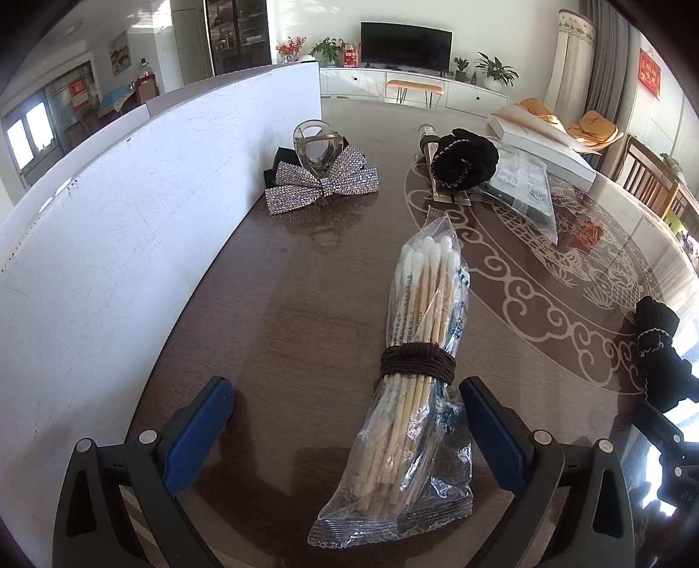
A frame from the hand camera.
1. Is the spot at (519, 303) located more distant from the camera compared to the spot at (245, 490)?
Yes.
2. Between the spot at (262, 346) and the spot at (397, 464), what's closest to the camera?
The spot at (397, 464).
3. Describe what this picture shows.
A gripper's two jaws are open around a clear bag of cotton swabs with a dark band around it, on a shiny brown table with a sparkly bow and other small items in a bright living room.
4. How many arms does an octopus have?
An octopus has eight arms.
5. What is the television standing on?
The television is standing on a long white cabinet against the wall.
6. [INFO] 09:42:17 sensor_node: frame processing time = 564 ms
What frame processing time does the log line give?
The log line gives a frame processing time of 564 ms.
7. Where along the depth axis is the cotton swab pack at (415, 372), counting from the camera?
9.1 centimeters.
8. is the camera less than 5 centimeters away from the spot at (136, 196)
No.
